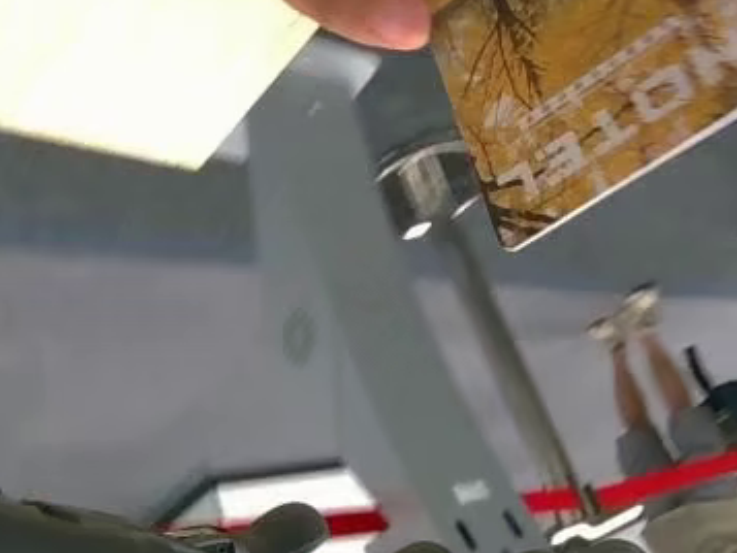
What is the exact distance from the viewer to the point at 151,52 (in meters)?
0.520

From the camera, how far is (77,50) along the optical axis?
1.649 ft

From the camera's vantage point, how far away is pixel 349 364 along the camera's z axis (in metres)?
1.356

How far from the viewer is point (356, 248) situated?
4.924ft

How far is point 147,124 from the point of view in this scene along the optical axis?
1.868 ft

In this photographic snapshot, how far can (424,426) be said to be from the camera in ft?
4.390

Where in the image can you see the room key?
[599,42]

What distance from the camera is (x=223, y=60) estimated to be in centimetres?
54.4

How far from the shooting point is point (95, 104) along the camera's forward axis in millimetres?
541

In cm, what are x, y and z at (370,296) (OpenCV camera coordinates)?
(0.6, 3.4, 144.8)
